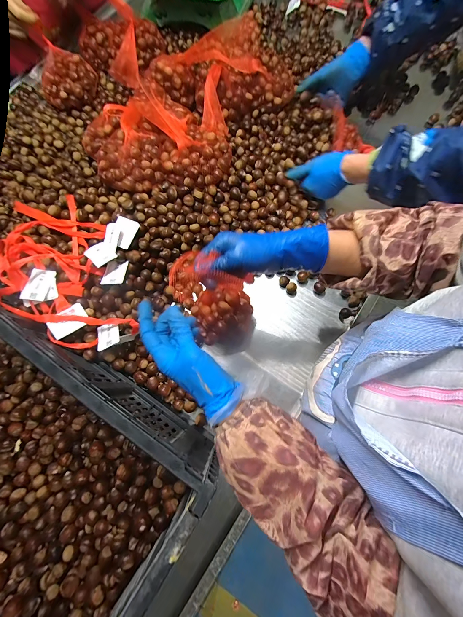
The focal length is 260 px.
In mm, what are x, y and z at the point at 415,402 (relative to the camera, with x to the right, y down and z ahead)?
(154, 79, 216)

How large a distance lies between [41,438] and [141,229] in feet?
1.374

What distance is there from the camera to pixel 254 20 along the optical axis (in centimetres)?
70.9

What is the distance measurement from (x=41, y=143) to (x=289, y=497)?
2.826 feet

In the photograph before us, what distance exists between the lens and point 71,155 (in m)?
0.612

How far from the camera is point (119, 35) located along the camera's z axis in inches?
24.38

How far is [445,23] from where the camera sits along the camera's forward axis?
1.574ft

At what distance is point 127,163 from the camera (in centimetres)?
53.7

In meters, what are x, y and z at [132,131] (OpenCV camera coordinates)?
(-0.201, -0.360, 0.523)

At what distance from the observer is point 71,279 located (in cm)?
48.4

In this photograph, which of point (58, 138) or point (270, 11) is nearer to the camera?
point (58, 138)

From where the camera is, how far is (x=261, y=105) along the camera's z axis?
0.626 m

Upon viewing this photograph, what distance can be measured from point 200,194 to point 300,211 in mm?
223

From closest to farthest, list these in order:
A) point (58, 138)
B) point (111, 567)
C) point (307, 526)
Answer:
point (307, 526)
point (111, 567)
point (58, 138)

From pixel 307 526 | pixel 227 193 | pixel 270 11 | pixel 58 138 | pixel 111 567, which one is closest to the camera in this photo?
pixel 307 526

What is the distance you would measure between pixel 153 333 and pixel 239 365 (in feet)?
1.579

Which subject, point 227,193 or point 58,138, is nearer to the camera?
point 227,193

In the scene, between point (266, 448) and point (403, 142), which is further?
point (403, 142)

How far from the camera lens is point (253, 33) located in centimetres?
70.6

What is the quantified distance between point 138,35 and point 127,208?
1.544 ft

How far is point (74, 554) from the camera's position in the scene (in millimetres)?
398

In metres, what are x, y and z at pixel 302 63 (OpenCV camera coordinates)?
(0.188, -0.650, 0.681)

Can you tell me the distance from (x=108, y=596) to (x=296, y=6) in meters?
1.358
